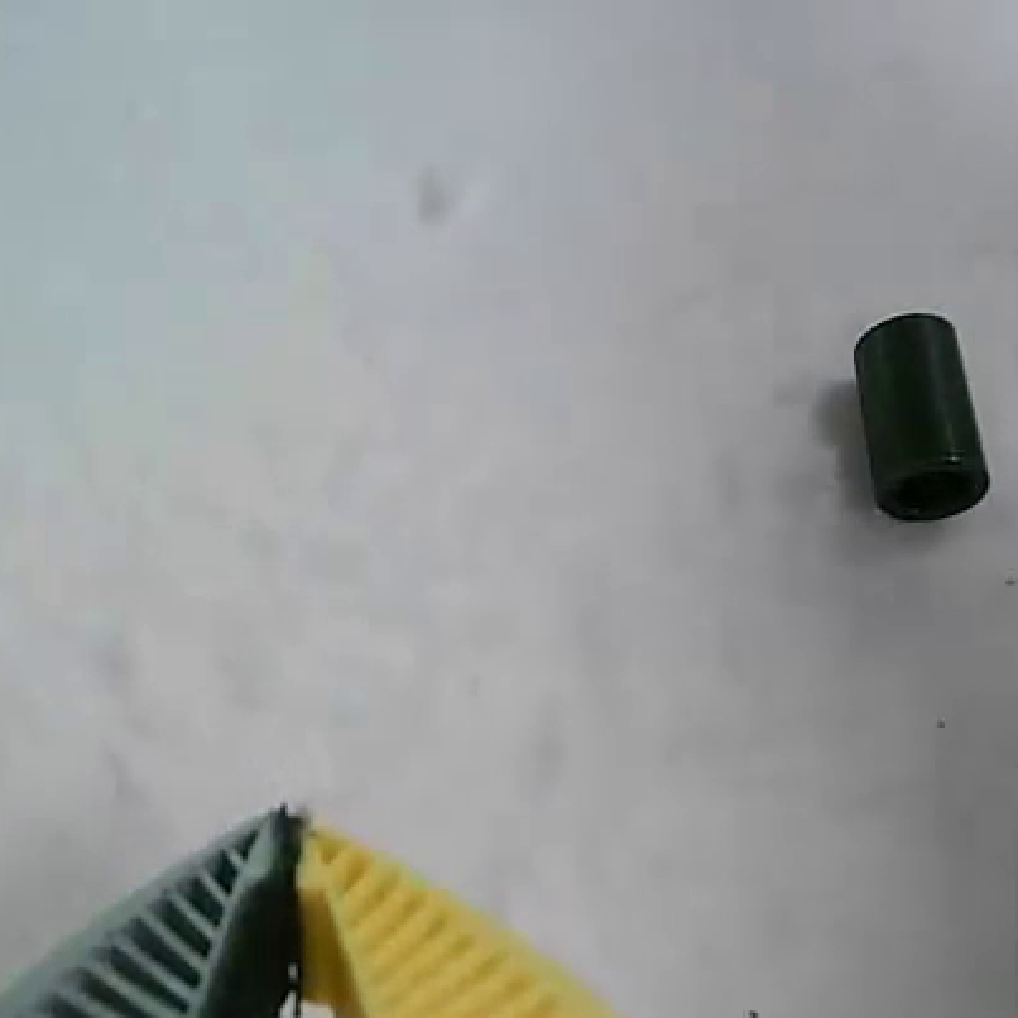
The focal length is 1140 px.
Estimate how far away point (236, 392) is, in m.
0.242
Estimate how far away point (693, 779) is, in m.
0.187
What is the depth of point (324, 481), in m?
0.228
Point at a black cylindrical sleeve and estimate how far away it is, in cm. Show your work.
Pixel: (923, 418)
Endpoints: (903, 314), (936, 518)
Size in the image = √((936 - 903)² + (518 - 314)²) = 207 px
Real size ≈ 3.9 cm
Distance from the camera = focal length · real size / size in the image = 1140 · 3.9 / 207 = 21.5 cm
